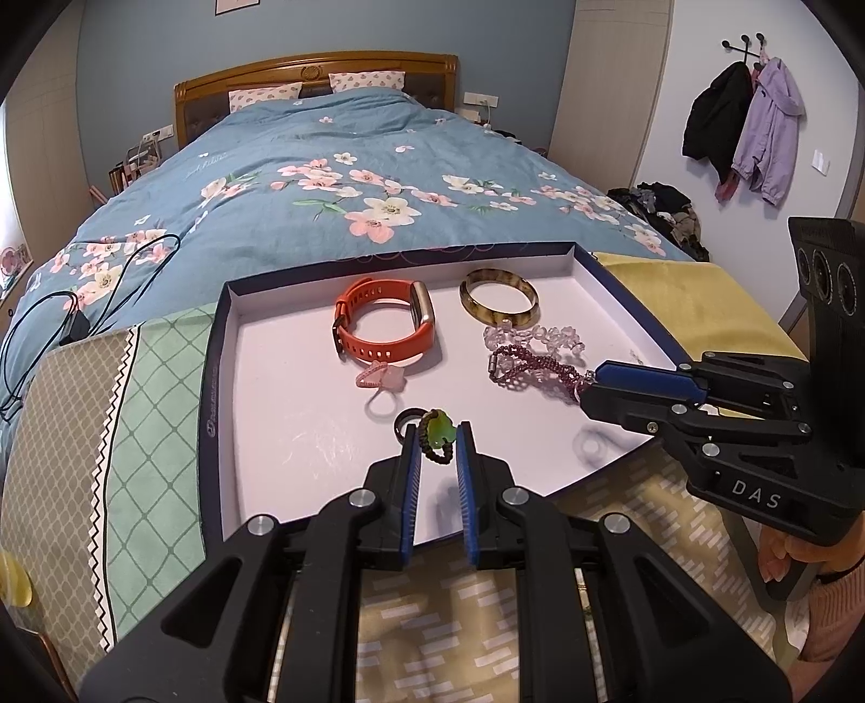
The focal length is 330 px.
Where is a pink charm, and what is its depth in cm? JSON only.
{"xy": [379, 374], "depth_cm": 18.3}
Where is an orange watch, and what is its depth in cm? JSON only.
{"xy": [365, 291], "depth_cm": 22.7}
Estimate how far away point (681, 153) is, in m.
1.12
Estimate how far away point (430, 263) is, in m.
0.25
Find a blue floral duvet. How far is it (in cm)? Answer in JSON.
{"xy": [361, 172], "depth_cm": 65.3}
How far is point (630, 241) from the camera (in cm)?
60.7
